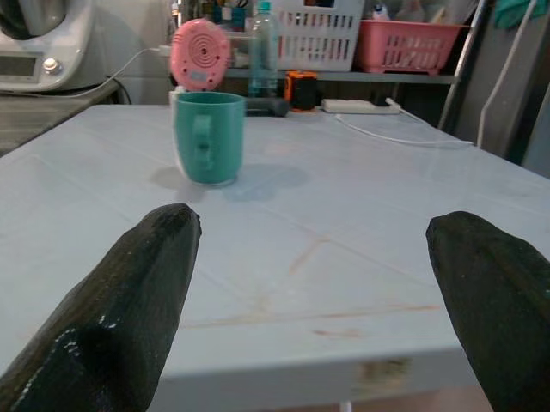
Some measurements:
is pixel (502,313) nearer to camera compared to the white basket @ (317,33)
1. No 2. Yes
2.
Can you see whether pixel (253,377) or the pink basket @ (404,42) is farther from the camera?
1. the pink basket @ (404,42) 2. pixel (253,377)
1.
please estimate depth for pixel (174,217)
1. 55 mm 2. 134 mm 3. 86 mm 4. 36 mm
3.
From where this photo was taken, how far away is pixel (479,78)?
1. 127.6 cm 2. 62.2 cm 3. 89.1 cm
3.
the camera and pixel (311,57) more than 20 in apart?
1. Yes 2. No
1.
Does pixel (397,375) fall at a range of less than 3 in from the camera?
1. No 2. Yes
1.
